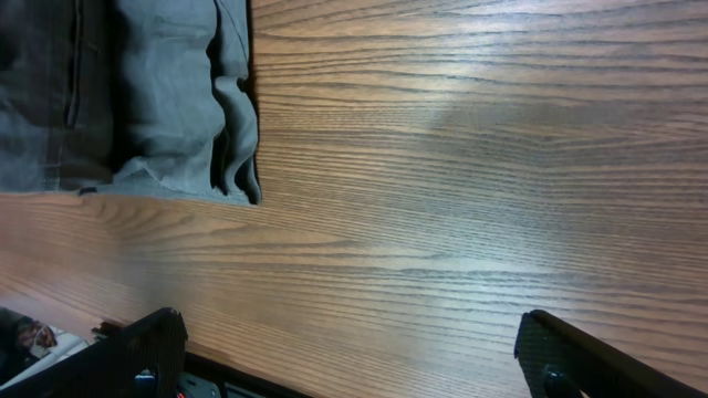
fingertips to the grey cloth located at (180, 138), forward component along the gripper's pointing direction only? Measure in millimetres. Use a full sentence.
In the gripper's forward direction, the gap from the tips to the grey cloth located at (180, 138) measures 244 mm.
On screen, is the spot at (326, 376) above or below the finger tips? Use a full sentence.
The spot at (326, 376) appears below the finger tips in the 2D image.
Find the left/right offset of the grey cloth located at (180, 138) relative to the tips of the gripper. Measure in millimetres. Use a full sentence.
The lateral move that lines the hand up with the grey cloth located at (180, 138) is 156 mm left.
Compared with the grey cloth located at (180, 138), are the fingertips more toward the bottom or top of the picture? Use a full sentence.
The fingertips are nearer the bottom of the picture than the grey cloth located at (180, 138).
